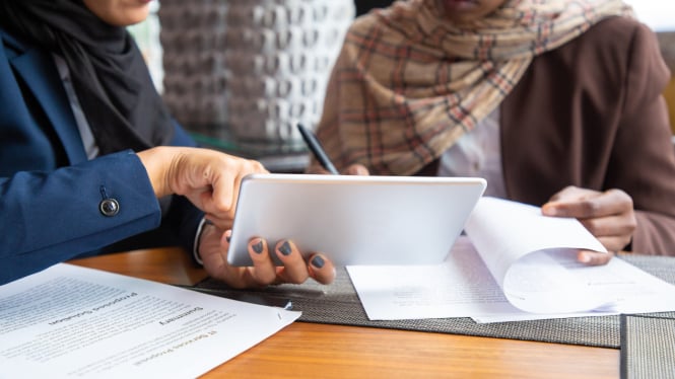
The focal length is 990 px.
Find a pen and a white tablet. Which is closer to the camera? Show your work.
Pen: at (317, 149), depth ≈ 121.8 cm
White tablet: at (355, 217), depth ≈ 96.1 cm
Comparison: 96.1 < 121.8
Closer to the camera: white tablet
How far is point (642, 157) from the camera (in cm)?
137.0
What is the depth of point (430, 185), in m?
0.936
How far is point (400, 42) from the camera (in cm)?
157.2
